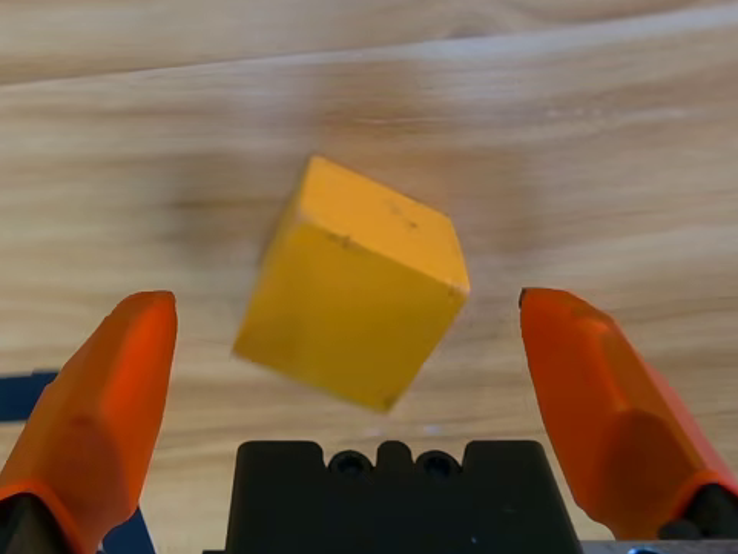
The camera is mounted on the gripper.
1. Is the yellow cube near (356, 301) less than 200 mm away from where the picture was taken? True or false?
True
2. Is the surface at (717, 244) less than 220 mm away from where the picture was taken? True or false?
True
3. Is the surface at (571, 318) less than 100 mm away from where the picture was taken? True or false?
False
4. Is the surface at (175, 476) less than 100 mm away from where the picture was taken? True or false?
False
